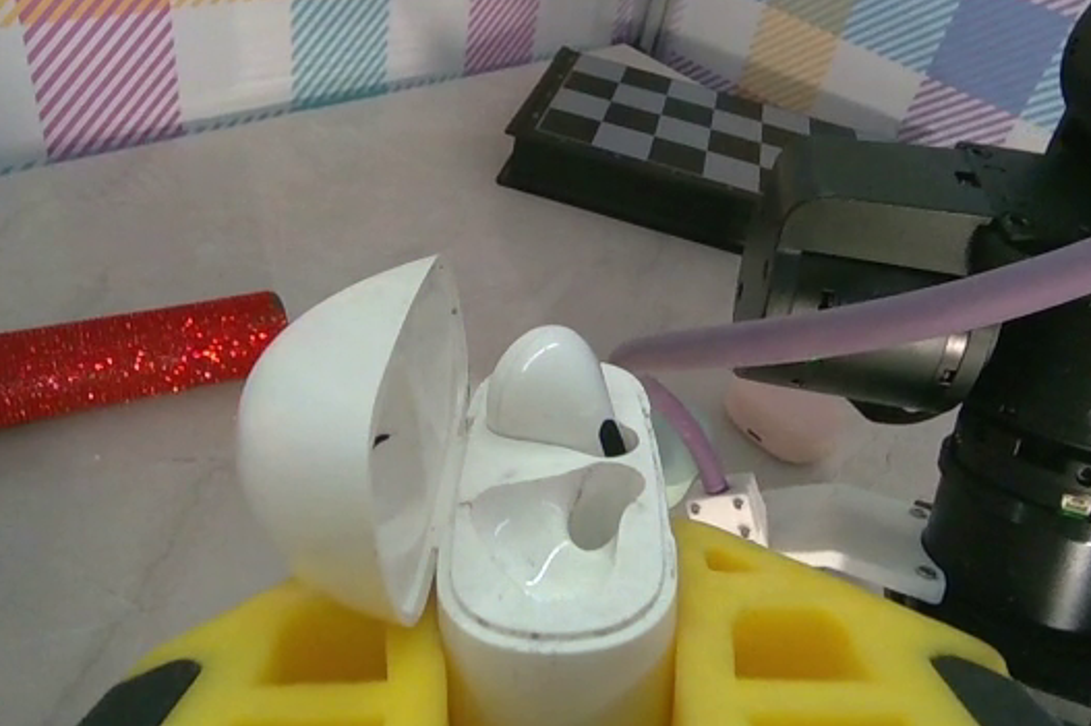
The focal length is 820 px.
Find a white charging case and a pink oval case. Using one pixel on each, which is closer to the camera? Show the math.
White charging case: pixel (557, 594), depth ≈ 6.3 cm
Pink oval case: pixel (795, 418), depth ≈ 41.5 cm
Comparison: 6.3 < 41.5
Closer: white charging case
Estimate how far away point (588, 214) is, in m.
0.573
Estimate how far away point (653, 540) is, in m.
0.068
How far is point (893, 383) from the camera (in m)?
0.215
